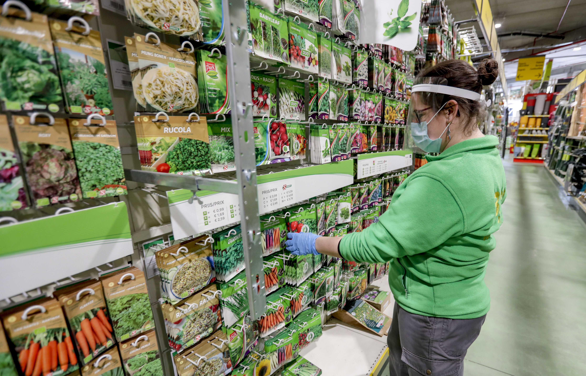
Question: Need the farther of the seed packet with orange carrots at column 87, row 318 and the blue surgical face mask at column 424, row 137 from the camera. Reply in plain English.
Answer: Between the seed packet with orange carrots at column 87, row 318 and the blue surgical face mask at column 424, row 137, the more distant from the lens is the blue surgical face mask.

Question: Given the seed packet at column 82, row 69 and the clear plastic face shield at column 429, row 113, return the one farther from the camera. Reply in plain English.
Answer: Comparing the clear plastic face shield at column 429, row 113 and the seed packet at column 82, row 69, the more distant object is the clear plastic face shield.

Question: which one closer to camera, the spot at pixel column 77, row 102 or the spot at pixel column 428, row 229? Reply in plain English.
Answer: The spot at pixel column 77, row 102 and the spot at pixel column 428, row 229 differ in depth, and the closer of them is the spot at pixel column 77, row 102.

